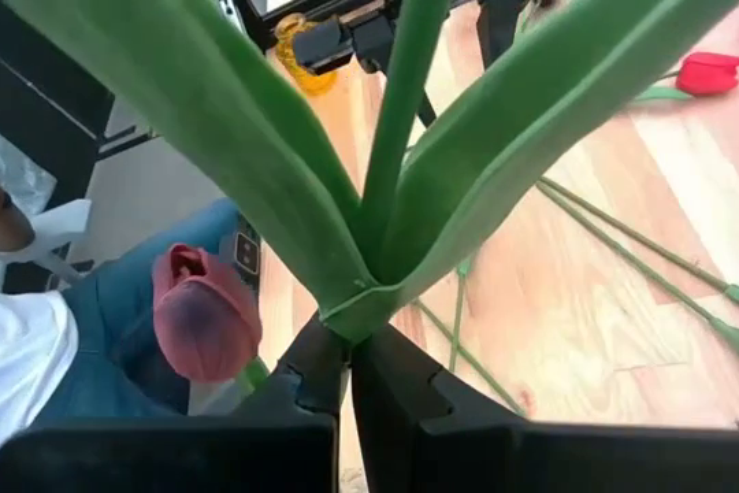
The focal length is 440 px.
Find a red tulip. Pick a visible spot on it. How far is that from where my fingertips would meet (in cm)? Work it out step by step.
Where the fingertips would meet: at (351, 324), depth ≈ 10.9 cm
Red tulip: at (706, 77), depth ≈ 39.8 cm
Ahead = object depth − fingertip depth = 39.8 − 10.9 = 28.9 cm
Right of the fingertips ≈ 35.0 cm
Down from the fingertips ≈ -17.4 cm
Straight-line distance = √(ahead² + right² + down²) = √(28.9² + 35.0² + (-17.4)²) = 48.6 cm
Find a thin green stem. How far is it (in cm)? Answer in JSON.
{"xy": [478, 367], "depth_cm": 38.9}
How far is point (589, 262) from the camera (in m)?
0.390
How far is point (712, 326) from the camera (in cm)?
33.1
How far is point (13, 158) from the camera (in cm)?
207.6
